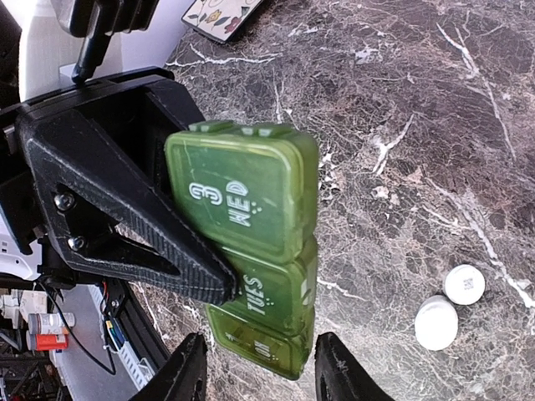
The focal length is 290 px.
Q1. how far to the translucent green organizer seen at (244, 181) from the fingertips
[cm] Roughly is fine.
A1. 6

